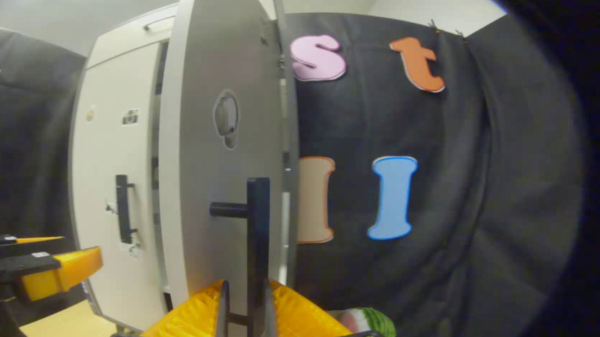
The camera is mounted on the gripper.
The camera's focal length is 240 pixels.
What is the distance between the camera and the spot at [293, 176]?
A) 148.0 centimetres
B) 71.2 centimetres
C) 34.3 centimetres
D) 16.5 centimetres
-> C) 34.3 centimetres
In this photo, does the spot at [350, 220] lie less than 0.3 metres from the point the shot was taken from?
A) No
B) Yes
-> A) No
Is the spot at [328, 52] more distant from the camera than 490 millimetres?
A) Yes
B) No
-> A) Yes
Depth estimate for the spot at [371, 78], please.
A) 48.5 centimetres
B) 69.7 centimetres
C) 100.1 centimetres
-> B) 69.7 centimetres
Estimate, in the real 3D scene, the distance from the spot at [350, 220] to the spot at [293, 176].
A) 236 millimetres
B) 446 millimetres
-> B) 446 millimetres
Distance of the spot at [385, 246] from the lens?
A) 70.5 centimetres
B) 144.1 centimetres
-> A) 70.5 centimetres
